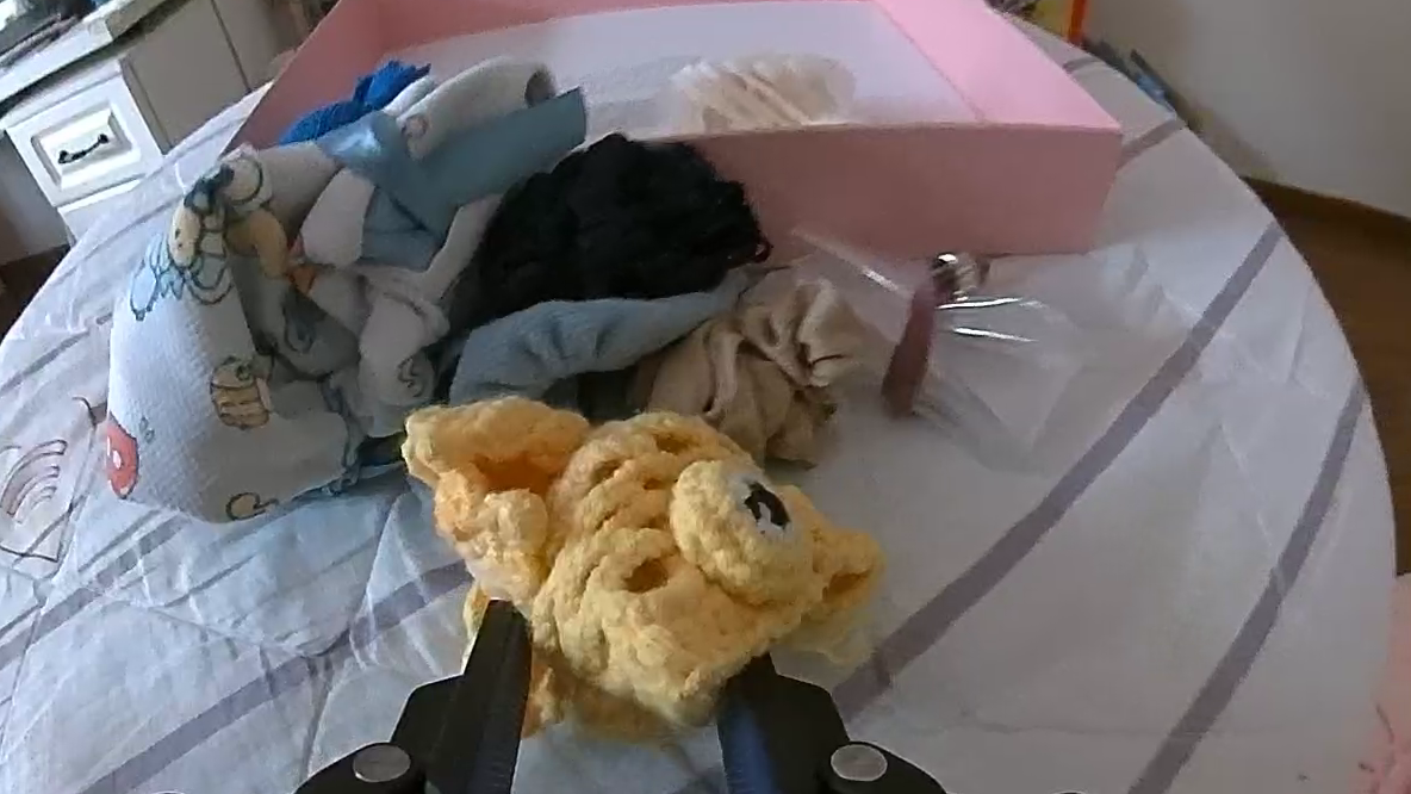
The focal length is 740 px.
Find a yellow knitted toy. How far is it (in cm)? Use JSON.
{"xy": [652, 563], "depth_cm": 10.5}
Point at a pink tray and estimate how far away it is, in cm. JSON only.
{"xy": [976, 142], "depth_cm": 17.0}
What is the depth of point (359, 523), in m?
0.17
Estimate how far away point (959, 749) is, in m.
0.12
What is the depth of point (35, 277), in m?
1.73
